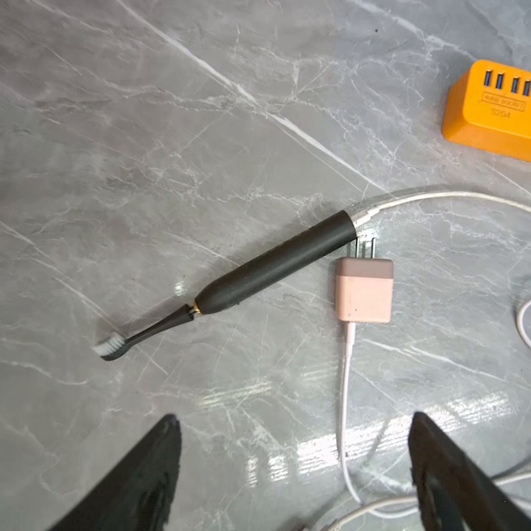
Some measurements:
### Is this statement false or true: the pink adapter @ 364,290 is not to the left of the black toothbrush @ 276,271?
True

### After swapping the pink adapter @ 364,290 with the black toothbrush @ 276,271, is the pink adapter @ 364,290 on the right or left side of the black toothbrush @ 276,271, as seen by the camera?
Left

